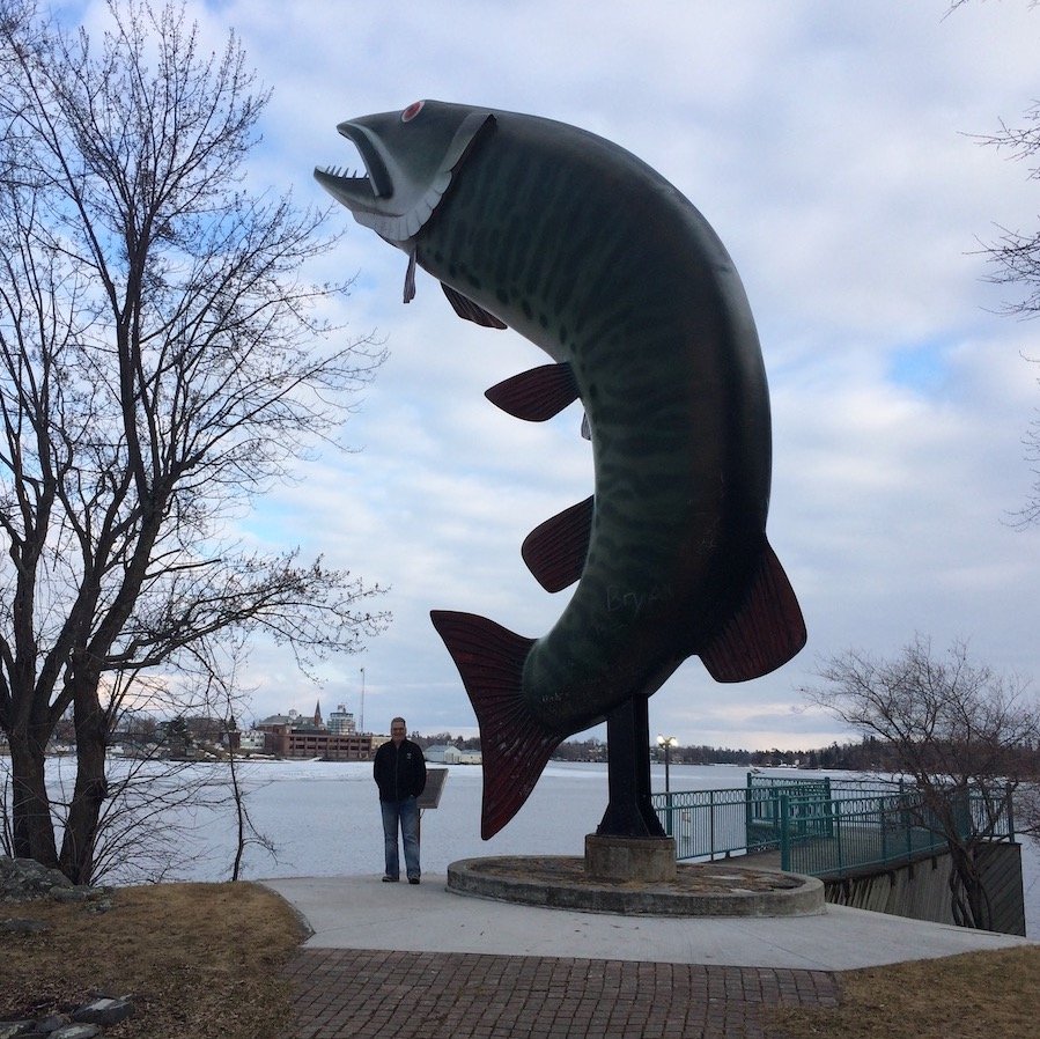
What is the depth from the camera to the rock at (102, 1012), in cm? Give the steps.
Edges: (73, 1012), (132, 1012)
Actual size across the line of sight ≈ 27.3 cm
Size in pixels = 132 − 73 = 59 px
Focal length ≈ 1000 px
Distance from the camera = focal length × actual size / size in pixels = 1000 × 27.3 / 59 = 462.7 cm
